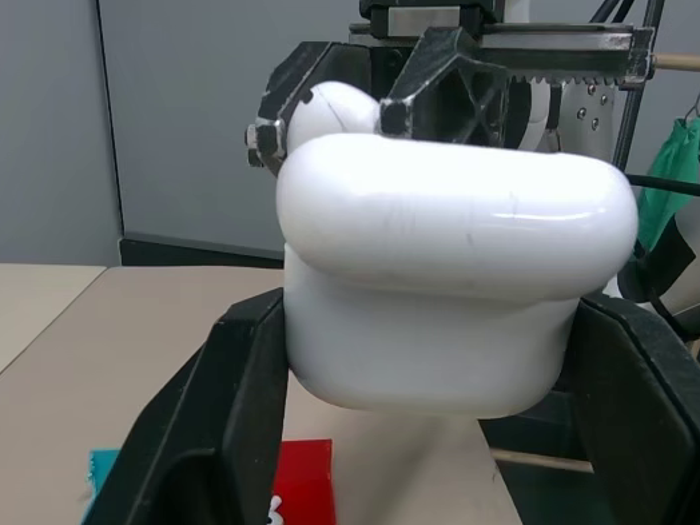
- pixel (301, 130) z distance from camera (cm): 9.0
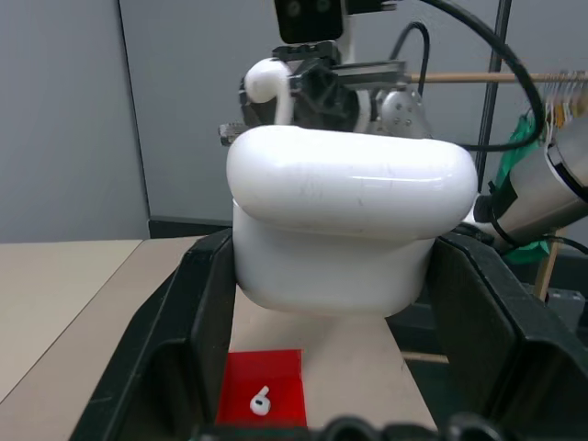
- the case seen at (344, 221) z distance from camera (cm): 7.4
